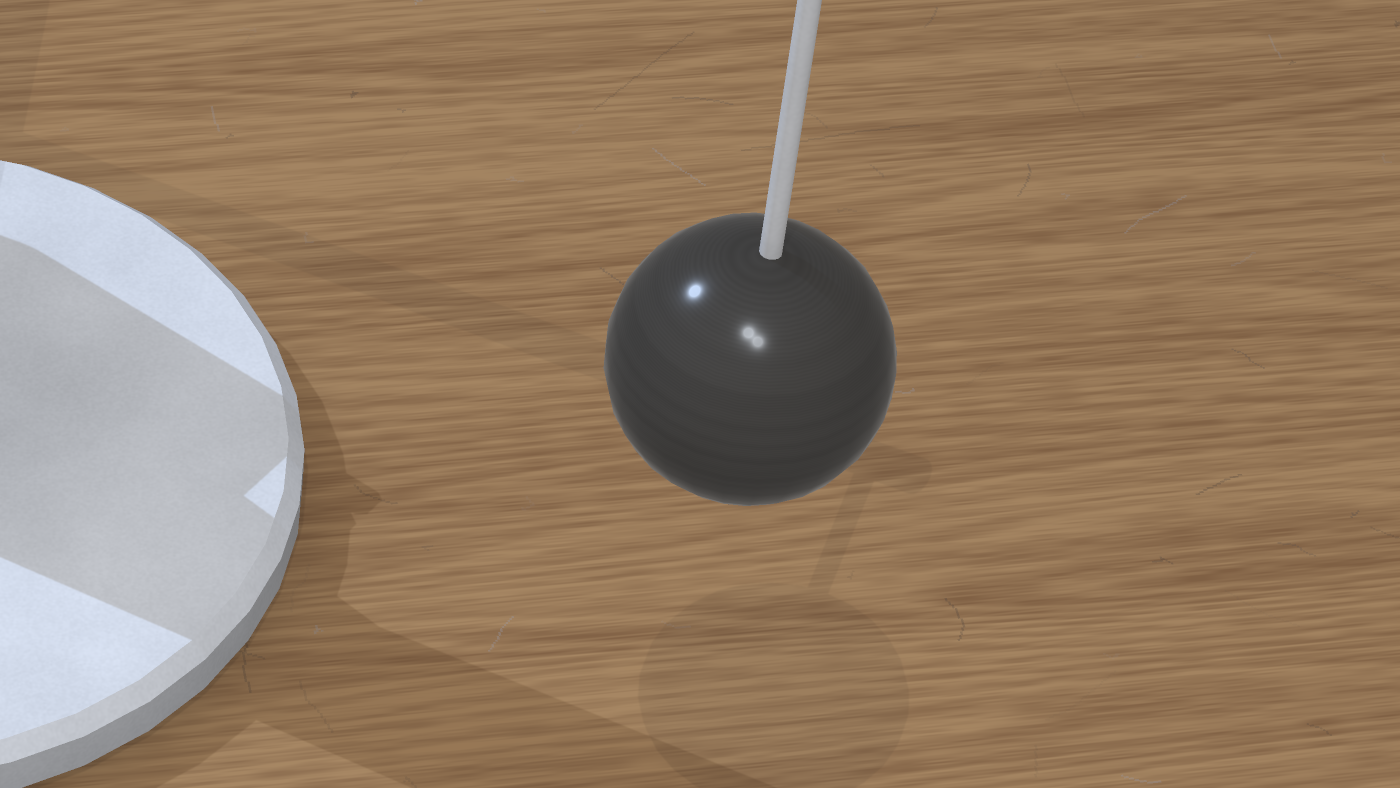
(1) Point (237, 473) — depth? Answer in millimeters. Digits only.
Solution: 853
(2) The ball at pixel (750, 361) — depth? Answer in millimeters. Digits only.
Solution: 665
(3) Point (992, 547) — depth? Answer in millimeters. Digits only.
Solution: 877
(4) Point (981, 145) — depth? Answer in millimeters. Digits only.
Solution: 953
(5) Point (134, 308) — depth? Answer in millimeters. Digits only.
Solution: 879
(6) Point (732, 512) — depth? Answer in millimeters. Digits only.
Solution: 877
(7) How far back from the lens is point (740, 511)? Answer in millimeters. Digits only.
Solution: 877
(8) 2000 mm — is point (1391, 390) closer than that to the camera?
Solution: Yep.
